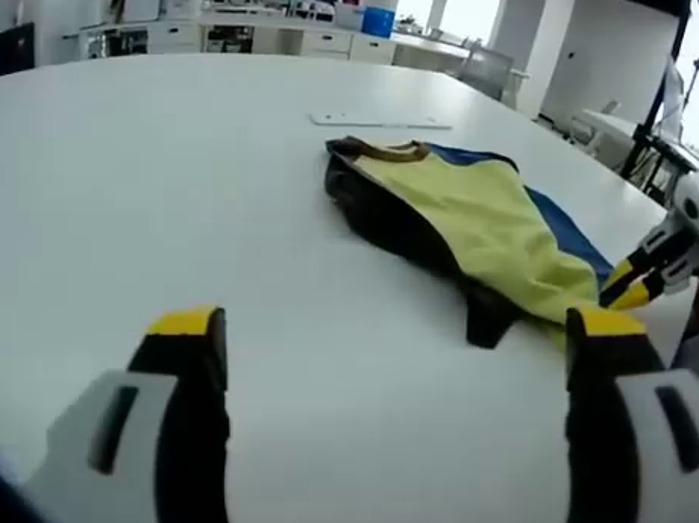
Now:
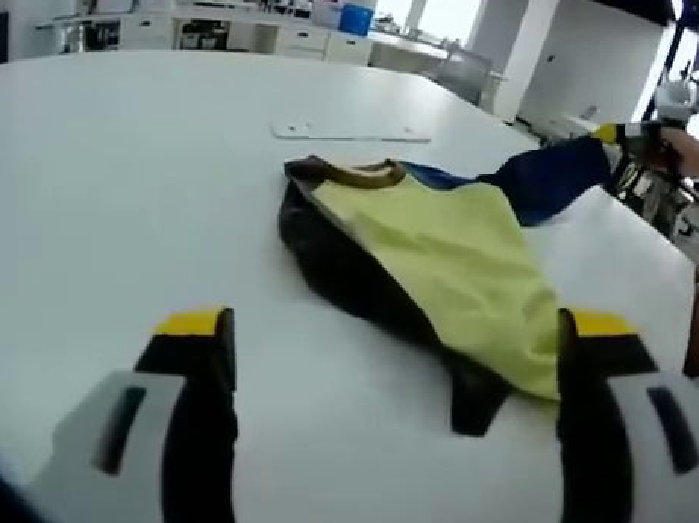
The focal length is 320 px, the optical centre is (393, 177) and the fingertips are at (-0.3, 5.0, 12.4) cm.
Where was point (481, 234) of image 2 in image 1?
[493, 196]
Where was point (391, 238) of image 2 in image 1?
[420, 199]
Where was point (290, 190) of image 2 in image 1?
[333, 161]
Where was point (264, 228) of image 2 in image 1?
[310, 193]
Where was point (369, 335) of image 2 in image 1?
[399, 267]
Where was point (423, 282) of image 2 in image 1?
[447, 227]
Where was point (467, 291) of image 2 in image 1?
[482, 235]
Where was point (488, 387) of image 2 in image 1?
[498, 307]
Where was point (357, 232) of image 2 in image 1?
[392, 190]
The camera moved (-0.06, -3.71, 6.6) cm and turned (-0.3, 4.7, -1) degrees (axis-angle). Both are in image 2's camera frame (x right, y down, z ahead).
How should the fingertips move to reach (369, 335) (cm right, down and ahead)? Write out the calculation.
Same point in image 1: (399, 267)
Lens distortion: too large to triangulate
Depth ≈ 21.3 cm
Right of the camera ≈ -1.8 cm
Down from the camera ≈ 11.6 cm
From the fingertips = (right, down, depth) − fingertips = (-1.8, 11.6, 21.3) − (-0.3, 5.0, 12.4) = (-1.5, 6.6, 8.9) cm
Between the fingers? no
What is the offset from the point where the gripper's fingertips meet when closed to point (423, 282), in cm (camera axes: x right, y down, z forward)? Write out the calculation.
Same point in image 1: (447, 227)
Lens distortion: small
With the camera's turn undone = (447, 227) rotated by (0.3, -4.7, 1) degrees = (419, 225)
Parallax in y = 225 − 282 = -57 px
Pixels from centre = 225 − 177 = 48 px
Depth = (focal length × move down − pixels from centre × move ahead) ÷ parallax = (320 × (-3.71) − 48 × 6.6) ÷ (-57) = (-1187.2 − 316.8) ÷ (-57) = -1504 ÷ (-57) = 26.4 cm
Right of the camera ≈ 2.6 cm
Down from the camera ≈ 9.1 cm
From the fingertips = (right, down, depth) − fingertips = (2.6, 9.1, 26.4) − (-0.3, 5.0, 12.4) = (2.9, 4.1, 14.0) cm
Between the fingers? no
